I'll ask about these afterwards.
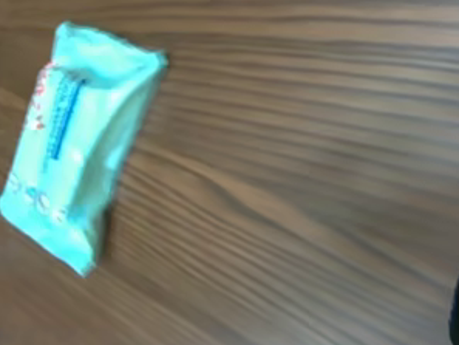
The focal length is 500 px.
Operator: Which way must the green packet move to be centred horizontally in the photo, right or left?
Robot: right
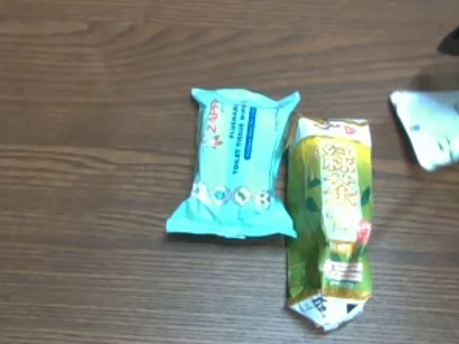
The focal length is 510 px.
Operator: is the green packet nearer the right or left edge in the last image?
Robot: right
